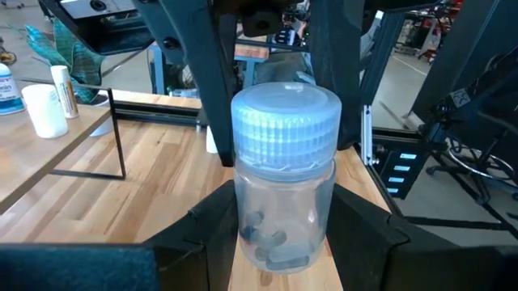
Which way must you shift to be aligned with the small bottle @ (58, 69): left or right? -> left
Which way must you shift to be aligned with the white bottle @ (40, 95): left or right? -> left
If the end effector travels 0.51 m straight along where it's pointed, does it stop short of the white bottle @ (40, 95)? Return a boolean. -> false
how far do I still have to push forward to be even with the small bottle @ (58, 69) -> 10.4 in
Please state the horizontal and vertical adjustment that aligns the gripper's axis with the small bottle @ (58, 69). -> left 11.1 in / up 1.4 in
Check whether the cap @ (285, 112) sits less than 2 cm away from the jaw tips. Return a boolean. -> false
